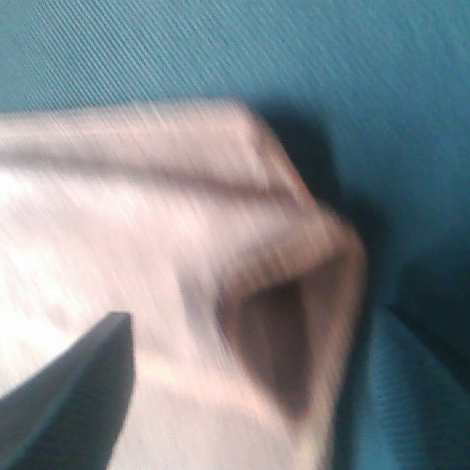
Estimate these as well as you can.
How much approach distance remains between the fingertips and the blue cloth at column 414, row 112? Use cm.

1.5 cm

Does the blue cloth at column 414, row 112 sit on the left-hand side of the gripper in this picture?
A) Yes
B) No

B)

